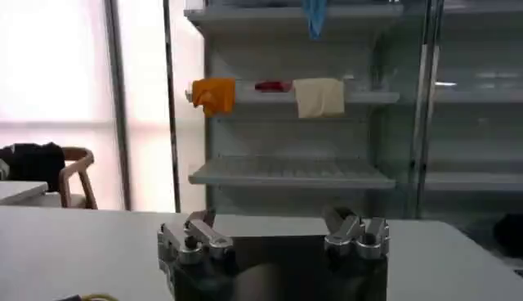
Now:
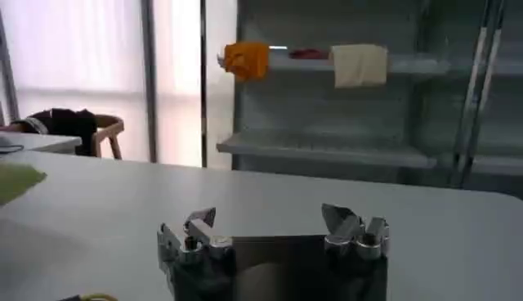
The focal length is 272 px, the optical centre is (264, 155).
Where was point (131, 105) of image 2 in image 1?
[101, 135]
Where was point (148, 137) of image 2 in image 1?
[119, 167]
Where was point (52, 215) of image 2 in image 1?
[19, 284]
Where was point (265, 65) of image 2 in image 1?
[232, 100]
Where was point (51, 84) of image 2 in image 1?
[13, 117]
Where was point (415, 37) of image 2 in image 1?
[370, 66]
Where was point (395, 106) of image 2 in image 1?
[356, 129]
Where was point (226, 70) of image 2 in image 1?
[195, 105]
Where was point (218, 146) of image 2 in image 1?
[190, 177]
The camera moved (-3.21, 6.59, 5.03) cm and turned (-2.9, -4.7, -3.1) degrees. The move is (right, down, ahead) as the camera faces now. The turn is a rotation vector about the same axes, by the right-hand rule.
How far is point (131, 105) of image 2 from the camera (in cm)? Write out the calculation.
Match in image 1: (101, 135)
Lens distortion: small
Corrected for the turn = (101, 135) rotated by (2.9, 4.7, 3.1) degrees = (131, 114)
Disparity in y = 114 - 105 = 9 px, too small to triangulate
Depth by eye ≈ 193.9 cm
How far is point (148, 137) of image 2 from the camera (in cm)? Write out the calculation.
Match in image 1: (119, 167)
Lens distortion: small
Corrected for the turn = (119, 167) rotated by (2.9, 4.7, 3.1) degrees = (146, 146)
Disparity in y = 146 - 137 = 9 px, too small to triangulate
Depth by eye ≈ 194.0 cm
